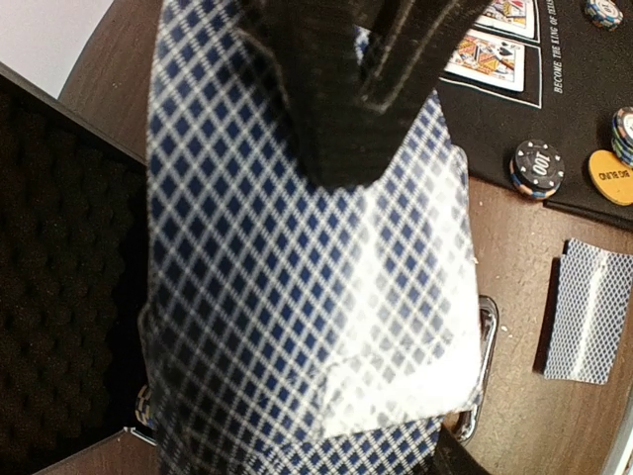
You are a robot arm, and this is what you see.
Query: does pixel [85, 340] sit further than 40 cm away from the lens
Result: No.
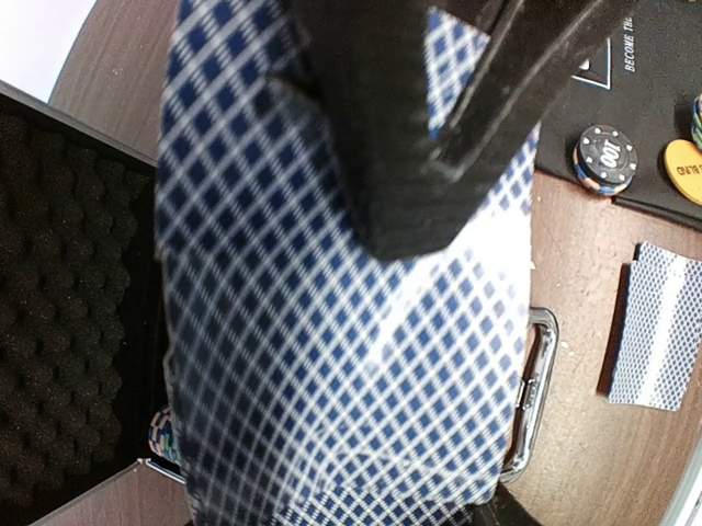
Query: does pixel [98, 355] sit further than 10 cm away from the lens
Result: Yes.
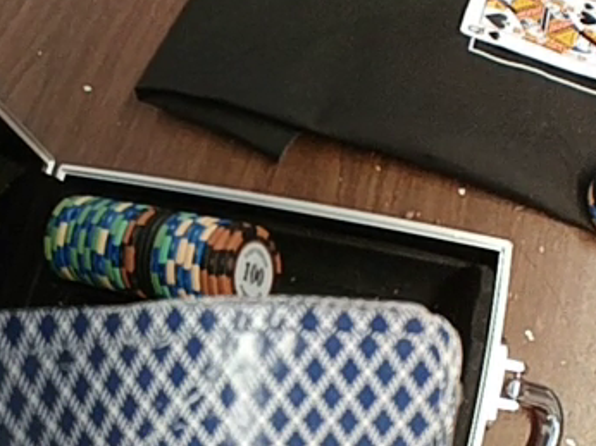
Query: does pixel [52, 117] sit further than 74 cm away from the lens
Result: No.
